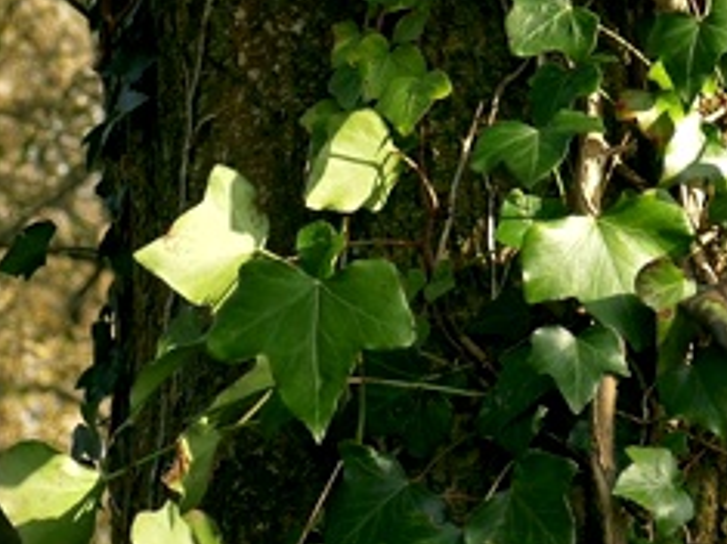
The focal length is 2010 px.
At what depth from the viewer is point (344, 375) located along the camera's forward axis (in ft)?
5.33

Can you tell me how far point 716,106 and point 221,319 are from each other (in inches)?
18.5

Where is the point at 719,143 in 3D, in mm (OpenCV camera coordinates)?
(303, -109, 1699)

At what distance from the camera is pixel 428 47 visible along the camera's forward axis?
1802 mm

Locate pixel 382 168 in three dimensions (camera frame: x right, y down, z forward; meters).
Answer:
(0.02, -0.09, 1.76)

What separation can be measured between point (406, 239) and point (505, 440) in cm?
21

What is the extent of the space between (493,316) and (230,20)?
0.43 m

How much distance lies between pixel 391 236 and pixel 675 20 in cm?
31

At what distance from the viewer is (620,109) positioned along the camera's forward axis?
67.7 inches

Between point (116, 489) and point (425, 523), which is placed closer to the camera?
point (425, 523)

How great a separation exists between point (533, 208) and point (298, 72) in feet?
1.00

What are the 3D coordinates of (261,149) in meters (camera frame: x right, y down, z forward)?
(-0.09, -0.11, 1.86)

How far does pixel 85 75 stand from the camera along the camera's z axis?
661cm

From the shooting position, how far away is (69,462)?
185 cm

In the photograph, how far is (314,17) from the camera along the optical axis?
1873 mm

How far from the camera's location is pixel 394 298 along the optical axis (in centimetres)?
162

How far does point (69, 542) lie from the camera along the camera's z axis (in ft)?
6.04

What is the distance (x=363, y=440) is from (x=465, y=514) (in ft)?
0.35

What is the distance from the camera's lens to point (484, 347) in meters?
1.70

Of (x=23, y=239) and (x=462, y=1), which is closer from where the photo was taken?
(x=462, y=1)

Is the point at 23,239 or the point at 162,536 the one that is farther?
the point at 23,239
